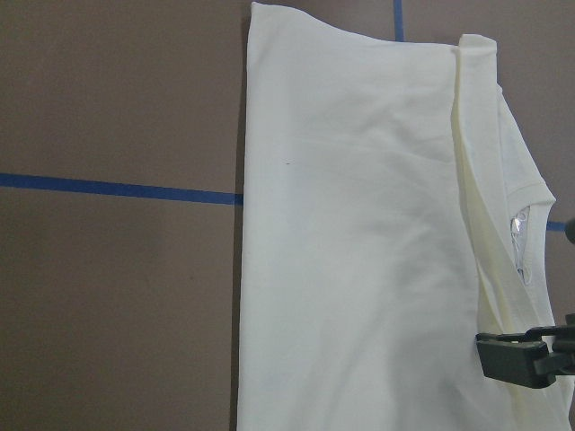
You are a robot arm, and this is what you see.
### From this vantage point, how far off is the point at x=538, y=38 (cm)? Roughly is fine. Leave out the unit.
49

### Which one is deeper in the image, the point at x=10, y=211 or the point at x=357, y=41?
point at x=357, y=41

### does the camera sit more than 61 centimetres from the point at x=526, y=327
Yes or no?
no

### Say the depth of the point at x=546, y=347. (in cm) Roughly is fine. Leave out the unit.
31

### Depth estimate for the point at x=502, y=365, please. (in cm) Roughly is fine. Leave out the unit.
34

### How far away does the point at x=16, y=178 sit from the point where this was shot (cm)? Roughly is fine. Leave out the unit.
31

